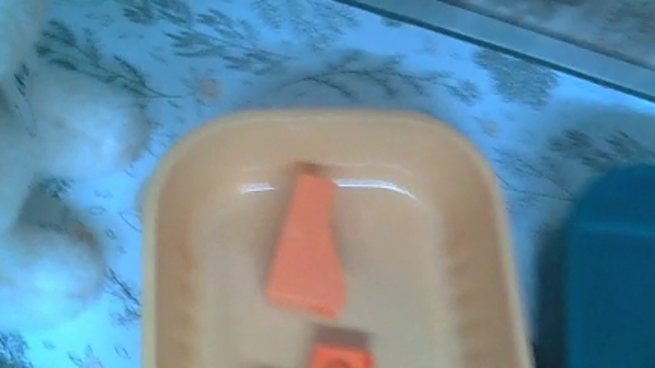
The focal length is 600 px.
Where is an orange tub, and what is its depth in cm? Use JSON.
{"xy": [486, 266], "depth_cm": 29.4}
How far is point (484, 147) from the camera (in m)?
0.37
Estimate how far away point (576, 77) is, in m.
0.41
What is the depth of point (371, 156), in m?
0.31
